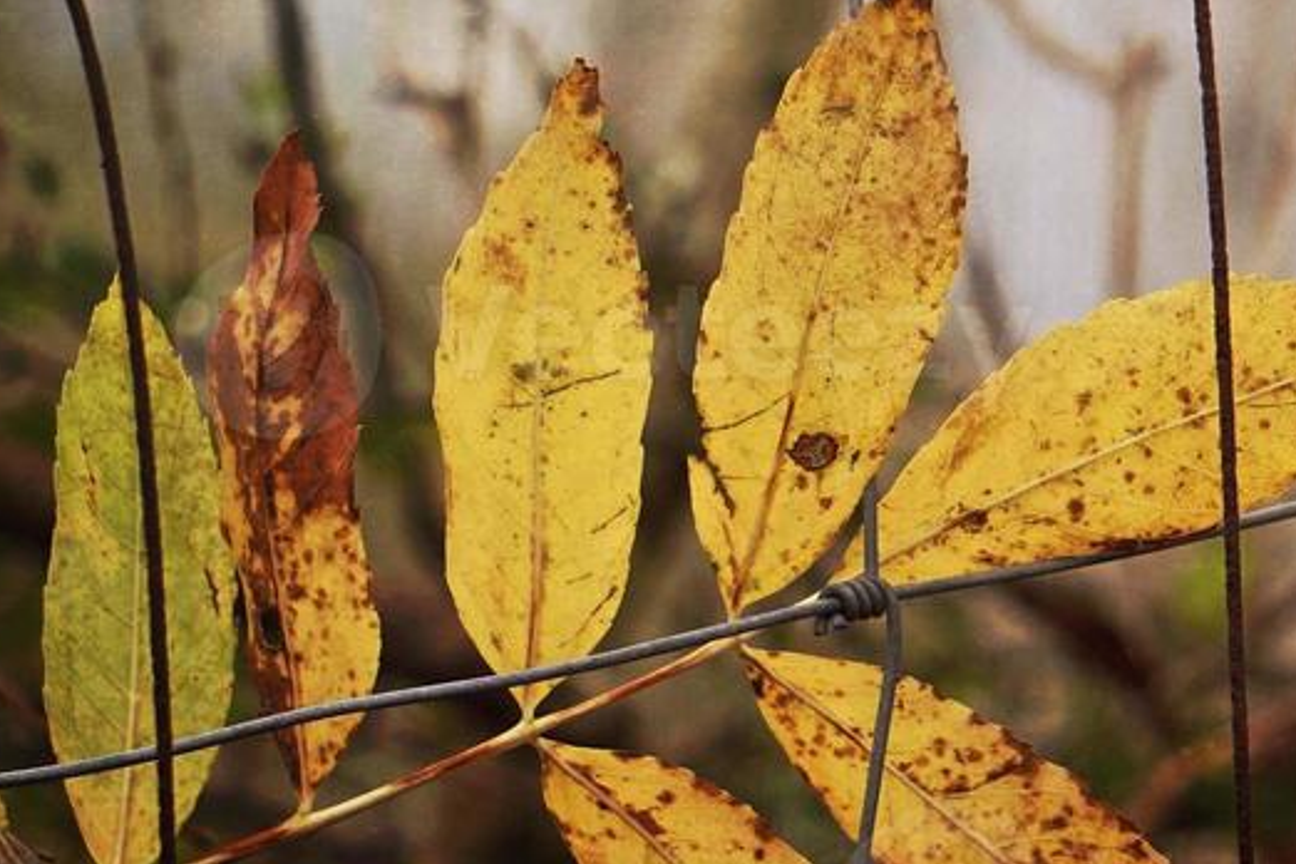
**Guess how far the yellow leaf near (296, 475) is from the lens. Answer in centimeters. Tell me briefly.**
The yellow leaf near (296, 475) sits about 47.0 cm away.

**Please estimate the real-world length of the yellow leaf near (296, 475), taking its longest visible dimension. Answer in centimeters. Tell me briefly.**
Best guess, 8.2 cm.

